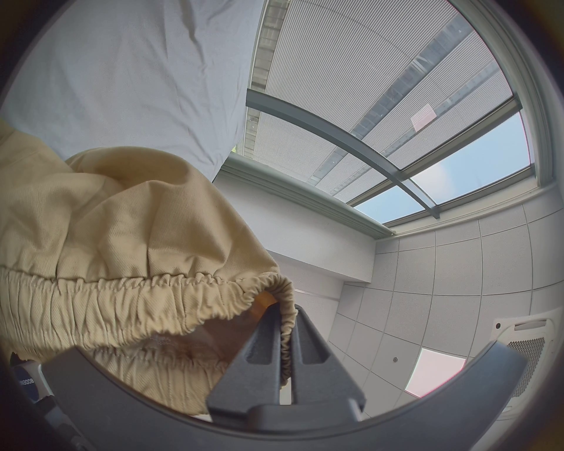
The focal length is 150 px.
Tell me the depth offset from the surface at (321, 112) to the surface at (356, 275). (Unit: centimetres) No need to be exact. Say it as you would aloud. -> One hundred seventeen centimetres
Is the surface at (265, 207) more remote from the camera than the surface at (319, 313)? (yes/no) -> No
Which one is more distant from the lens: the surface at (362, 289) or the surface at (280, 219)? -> The surface at (362, 289)
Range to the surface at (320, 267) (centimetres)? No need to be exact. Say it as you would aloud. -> Two hundred nine centimetres
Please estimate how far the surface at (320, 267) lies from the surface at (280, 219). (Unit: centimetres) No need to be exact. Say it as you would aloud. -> Eighty-eight centimetres
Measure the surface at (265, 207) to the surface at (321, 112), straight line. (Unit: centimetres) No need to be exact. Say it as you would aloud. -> One hundred thirty centimetres
